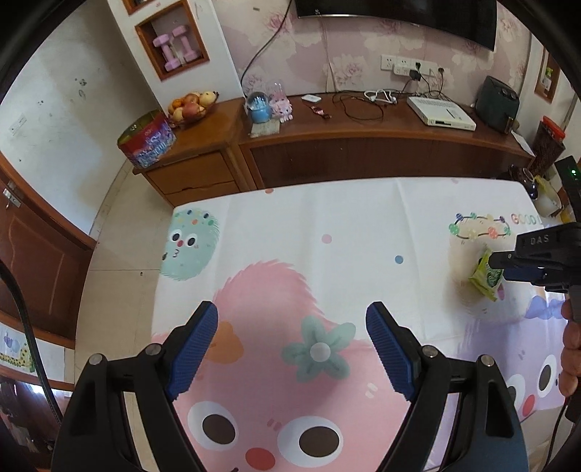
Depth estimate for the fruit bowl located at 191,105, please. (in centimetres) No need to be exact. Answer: 76 centimetres
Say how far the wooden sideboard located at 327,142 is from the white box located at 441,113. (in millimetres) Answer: 630 millimetres
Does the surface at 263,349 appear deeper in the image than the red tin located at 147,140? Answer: no
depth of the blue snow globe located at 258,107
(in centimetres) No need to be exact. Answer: 87 centimetres
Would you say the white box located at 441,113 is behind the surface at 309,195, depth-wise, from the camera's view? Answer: yes
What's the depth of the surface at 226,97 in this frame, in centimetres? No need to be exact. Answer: 92 centimetres
